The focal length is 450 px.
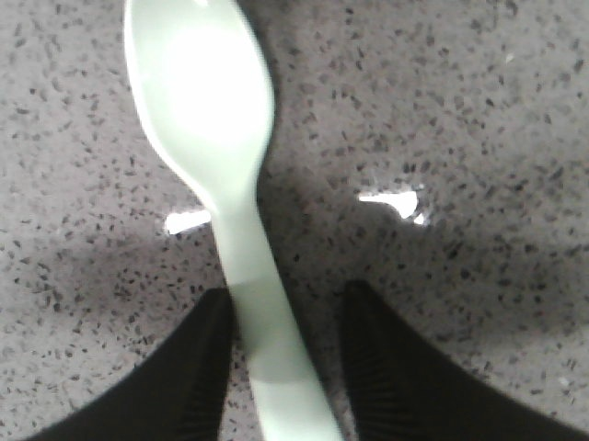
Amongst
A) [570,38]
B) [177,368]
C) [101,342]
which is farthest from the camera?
[101,342]

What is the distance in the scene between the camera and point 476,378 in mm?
76

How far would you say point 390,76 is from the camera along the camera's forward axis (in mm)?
109

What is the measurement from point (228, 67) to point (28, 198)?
5.6cm

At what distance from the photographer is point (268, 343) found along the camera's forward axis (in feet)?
0.380

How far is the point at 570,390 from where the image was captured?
0.119m

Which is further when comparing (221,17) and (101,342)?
(101,342)

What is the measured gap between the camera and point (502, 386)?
4.57 inches

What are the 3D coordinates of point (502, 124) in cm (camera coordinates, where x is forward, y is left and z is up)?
(10.8, -5.2, 1.8)

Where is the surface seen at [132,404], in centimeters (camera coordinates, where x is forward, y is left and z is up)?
(6.8, 2.2, -3.0)

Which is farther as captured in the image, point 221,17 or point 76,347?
point 76,347

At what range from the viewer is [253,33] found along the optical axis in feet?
0.350

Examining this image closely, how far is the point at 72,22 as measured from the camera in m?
0.112

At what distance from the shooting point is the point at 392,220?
11.5 centimetres

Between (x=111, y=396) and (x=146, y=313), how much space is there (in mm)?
26

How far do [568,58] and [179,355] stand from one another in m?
0.107

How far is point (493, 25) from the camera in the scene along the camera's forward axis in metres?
0.105

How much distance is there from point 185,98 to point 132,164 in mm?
24

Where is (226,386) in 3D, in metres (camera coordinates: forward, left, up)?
(0.081, 0.010, -0.033)

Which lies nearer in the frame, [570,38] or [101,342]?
[570,38]

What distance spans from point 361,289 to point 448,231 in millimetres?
26

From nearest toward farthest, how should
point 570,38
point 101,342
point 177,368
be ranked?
point 177,368 → point 570,38 → point 101,342

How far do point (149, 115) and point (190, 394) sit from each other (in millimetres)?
65
